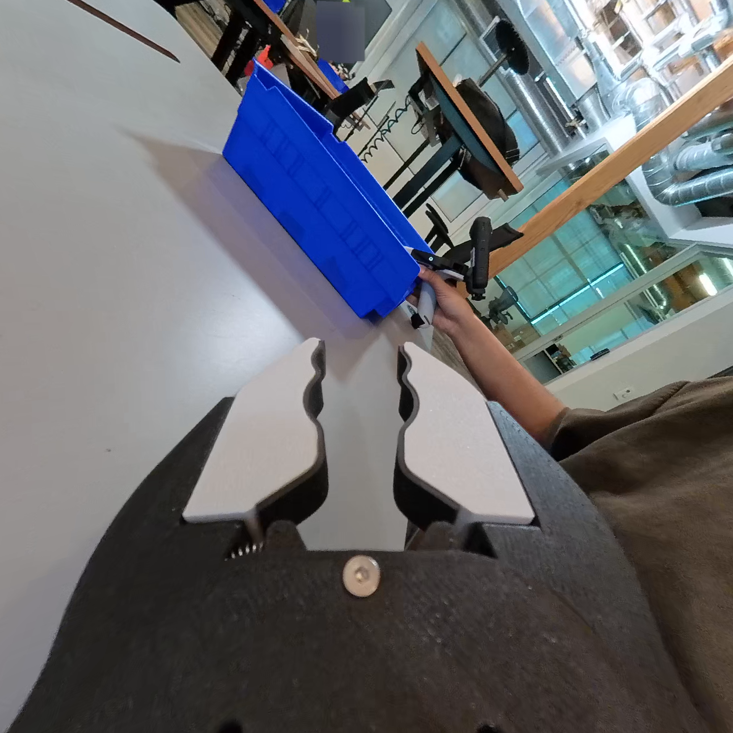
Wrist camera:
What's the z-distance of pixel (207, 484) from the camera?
6.8 cm

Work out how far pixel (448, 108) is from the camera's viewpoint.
140.6 cm

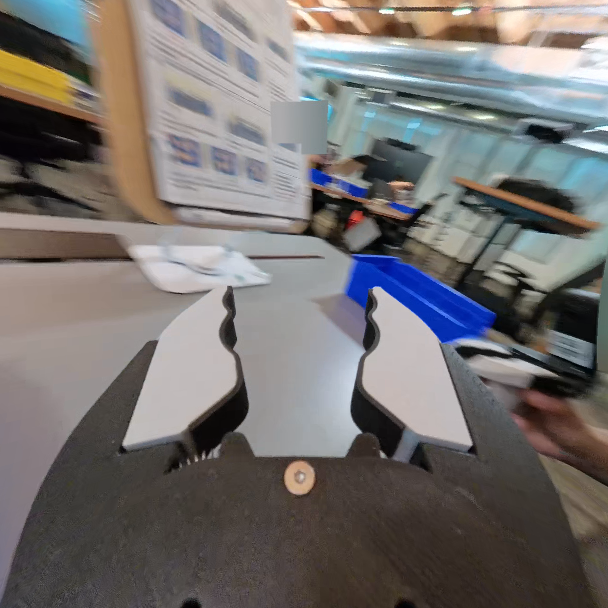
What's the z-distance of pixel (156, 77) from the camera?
29.6 cm

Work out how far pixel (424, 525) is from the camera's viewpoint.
4.4 cm

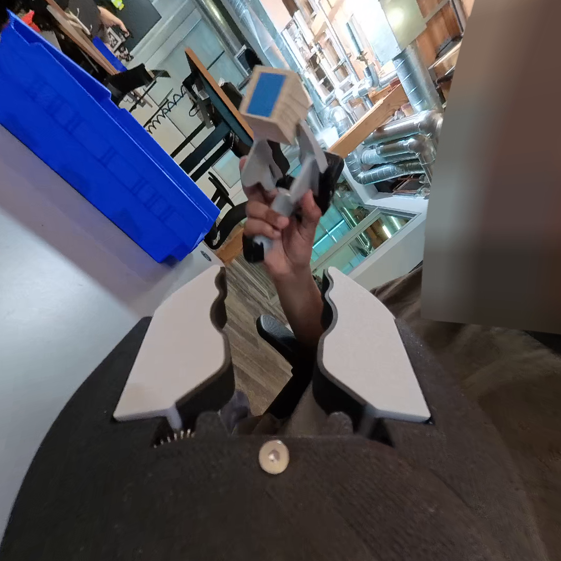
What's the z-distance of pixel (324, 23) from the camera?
337.3 cm

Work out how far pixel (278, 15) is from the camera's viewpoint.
371.7 cm

